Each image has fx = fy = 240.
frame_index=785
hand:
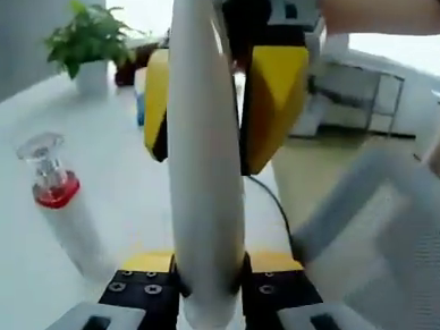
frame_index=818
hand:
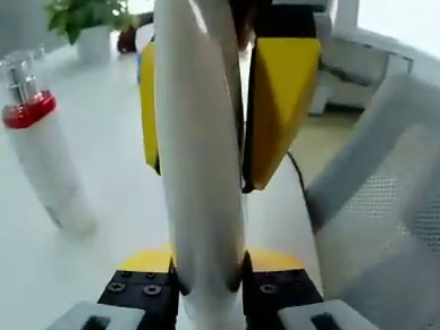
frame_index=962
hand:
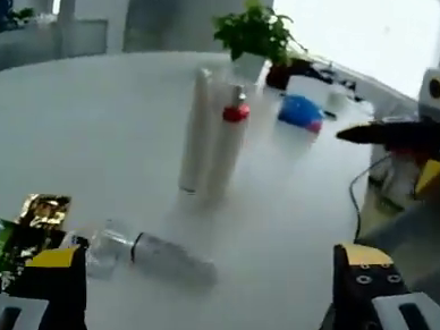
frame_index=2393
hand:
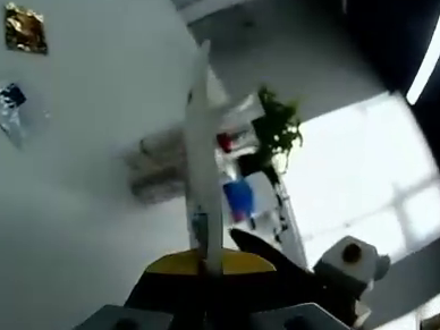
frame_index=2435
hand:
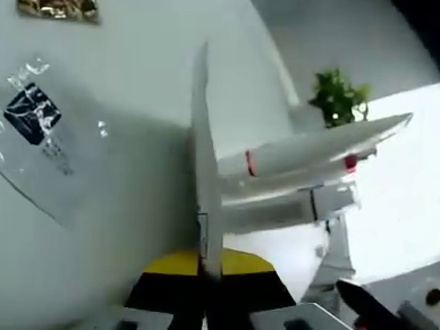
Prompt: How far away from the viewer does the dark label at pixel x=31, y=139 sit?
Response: The dark label at pixel x=31, y=139 sits about 3.1 in away.

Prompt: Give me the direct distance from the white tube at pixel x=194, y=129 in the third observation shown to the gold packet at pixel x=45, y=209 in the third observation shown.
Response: roughly 8.5 in

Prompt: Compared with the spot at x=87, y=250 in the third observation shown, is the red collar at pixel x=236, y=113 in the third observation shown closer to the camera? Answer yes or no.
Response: No.

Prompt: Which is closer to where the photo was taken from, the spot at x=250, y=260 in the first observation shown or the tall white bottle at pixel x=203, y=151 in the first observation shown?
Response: Pretty sure it's the tall white bottle at pixel x=203, y=151 in the first observation shown.

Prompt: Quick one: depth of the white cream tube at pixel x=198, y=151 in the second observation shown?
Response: Its depth is about 2.5 in.

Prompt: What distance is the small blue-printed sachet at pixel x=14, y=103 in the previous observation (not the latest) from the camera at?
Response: The depth is 5.8 in.

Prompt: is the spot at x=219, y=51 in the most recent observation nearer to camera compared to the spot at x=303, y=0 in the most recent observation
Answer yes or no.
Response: Yes.

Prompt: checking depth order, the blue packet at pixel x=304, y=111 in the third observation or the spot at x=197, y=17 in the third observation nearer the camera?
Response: The blue packet at pixel x=304, y=111 in the third observation.

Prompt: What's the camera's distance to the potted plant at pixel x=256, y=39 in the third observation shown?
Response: 33.6 in.

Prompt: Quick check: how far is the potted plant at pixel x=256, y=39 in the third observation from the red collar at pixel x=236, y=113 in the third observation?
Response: Looks like 28.8 in.

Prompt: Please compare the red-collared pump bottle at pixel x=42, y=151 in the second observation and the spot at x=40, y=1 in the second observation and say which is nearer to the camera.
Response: The nearer one is the red-collared pump bottle at pixel x=42, y=151 in the second observation.

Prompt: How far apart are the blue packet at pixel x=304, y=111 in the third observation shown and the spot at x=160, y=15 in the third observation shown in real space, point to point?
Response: Straight line: 112.0 in.

